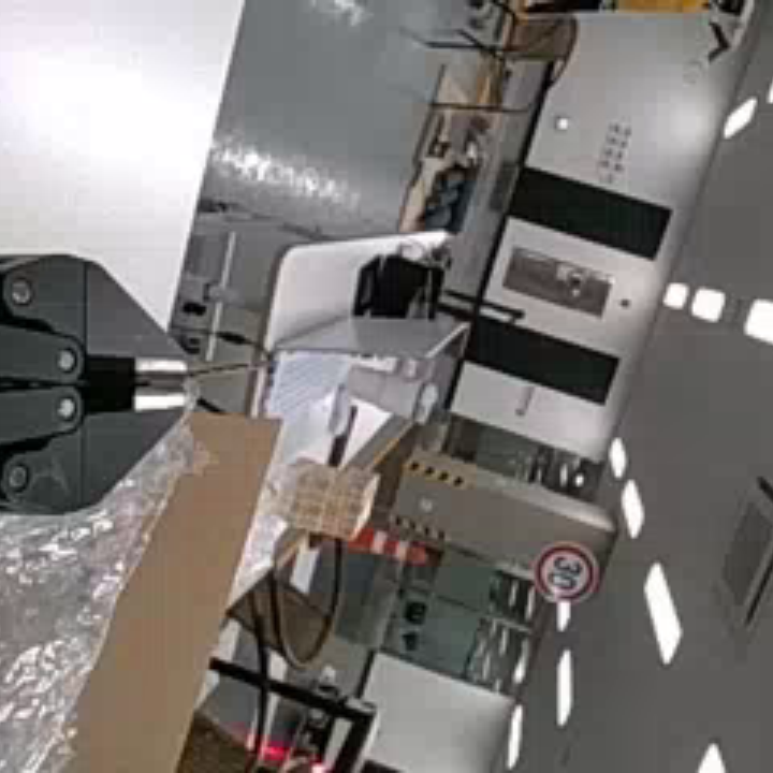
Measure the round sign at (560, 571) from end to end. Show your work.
True span ≈ 43.6 cm
Endpoints: (536, 571), (597, 571)
Apparent span = 597 − 536 = 61 px
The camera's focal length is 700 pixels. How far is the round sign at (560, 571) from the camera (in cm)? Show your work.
Distance = focal length × true span ÷ apparent span = 700 × 43.6 ÷ 61 = 500.3 cm
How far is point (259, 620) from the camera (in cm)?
176.0
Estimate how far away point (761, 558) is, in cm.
403.6
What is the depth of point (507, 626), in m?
12.038
